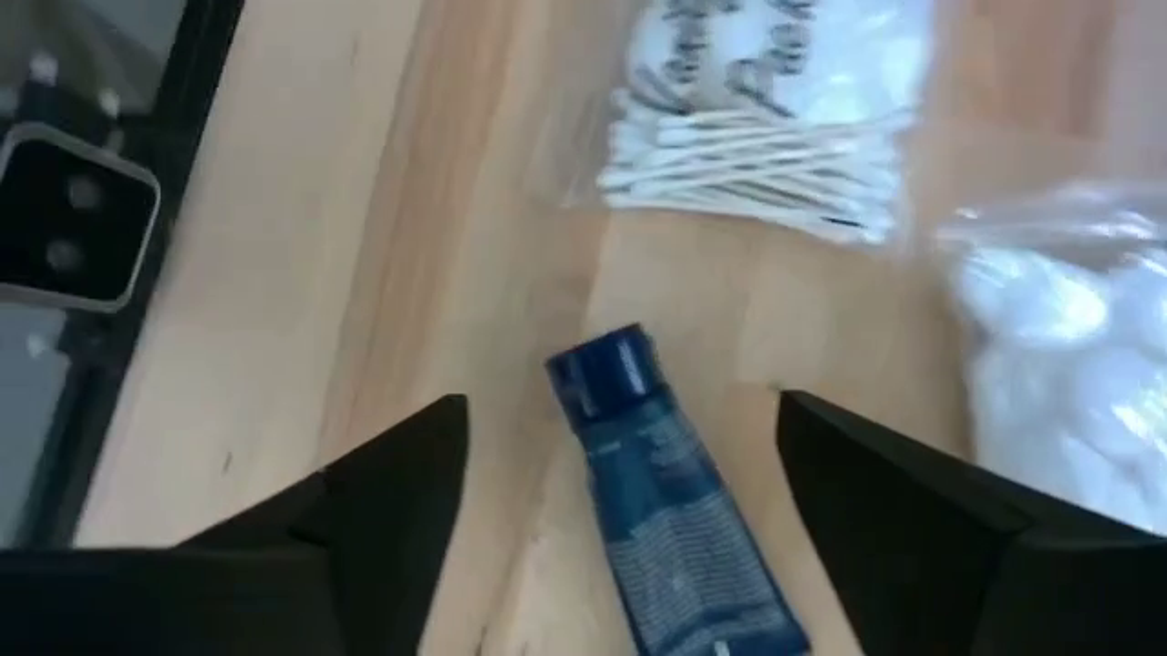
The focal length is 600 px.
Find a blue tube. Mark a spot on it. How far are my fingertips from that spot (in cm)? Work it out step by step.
Where the fingertips would meet: at (639, 428), depth ≈ 10.9 cm
Blue tube: at (673, 492), depth ≈ 15.0 cm
Forward = object depth − fingertip depth = 15.0 − 10.9 = 4.1 cm
Right of the fingertips ≈ 1.3 cm
Down from the fingertips ≈ 2.3 cm
Straight-line distance = √(forward² + right² + down²) = √(4.1² + 1.3² + 2.3²) = 4.9 cm
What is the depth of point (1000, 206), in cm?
16.9
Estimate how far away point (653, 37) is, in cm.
17.5
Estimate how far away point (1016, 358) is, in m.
0.144
